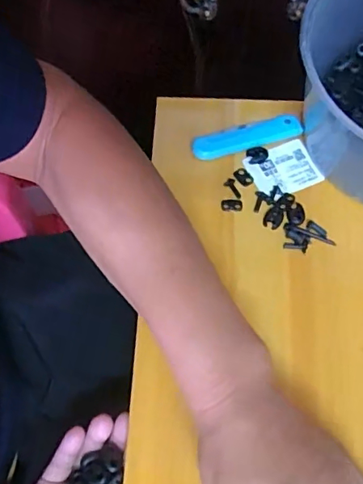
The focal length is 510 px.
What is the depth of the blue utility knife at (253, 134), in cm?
46.4
